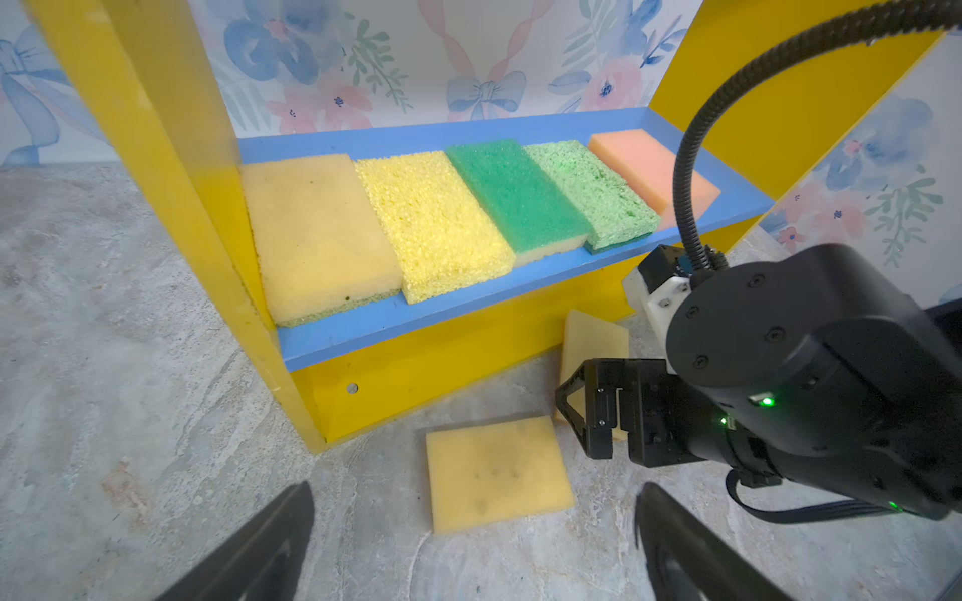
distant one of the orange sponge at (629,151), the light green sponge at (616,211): orange sponge
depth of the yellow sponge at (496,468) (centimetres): 27.8
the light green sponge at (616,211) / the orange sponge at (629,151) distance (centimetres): 8.0
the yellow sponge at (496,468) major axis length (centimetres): 11.3
